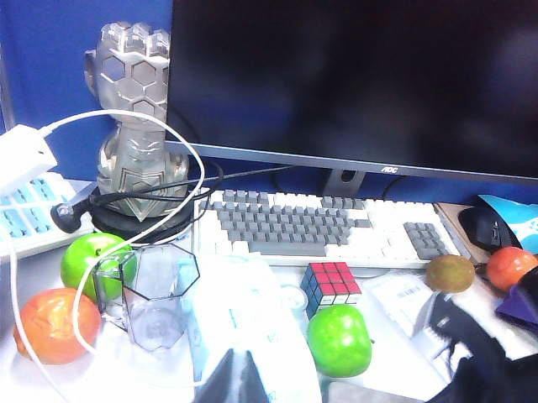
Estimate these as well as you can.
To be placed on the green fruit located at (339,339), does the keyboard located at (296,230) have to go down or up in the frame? Down
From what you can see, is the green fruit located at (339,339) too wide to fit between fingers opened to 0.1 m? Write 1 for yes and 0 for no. 0
